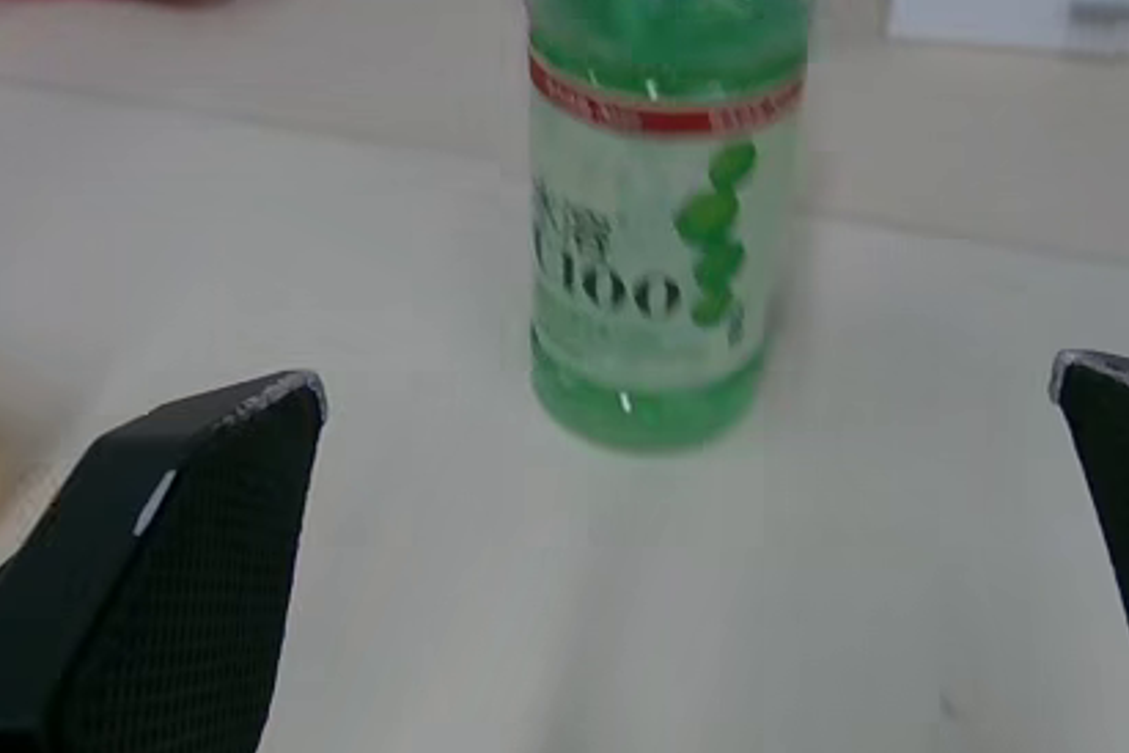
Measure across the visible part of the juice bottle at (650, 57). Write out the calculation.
True size: about 5.9 cm
Endpoints: (528, 57), (808, 57)
Size in pixels = 808 - 528 = 280 px
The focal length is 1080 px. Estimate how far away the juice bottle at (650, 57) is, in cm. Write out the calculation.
Depth = focal length * true size / size in pixels = 1080 * 5.9 / 280 = 22.8 cm
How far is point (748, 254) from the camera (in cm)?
25.1
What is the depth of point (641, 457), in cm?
27.9
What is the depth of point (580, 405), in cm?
26.9
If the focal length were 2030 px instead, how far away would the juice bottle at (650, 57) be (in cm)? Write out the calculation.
Depth = focal length * true size / size in pixels = 2030 * 5.9 / 280 = 42.8 cm
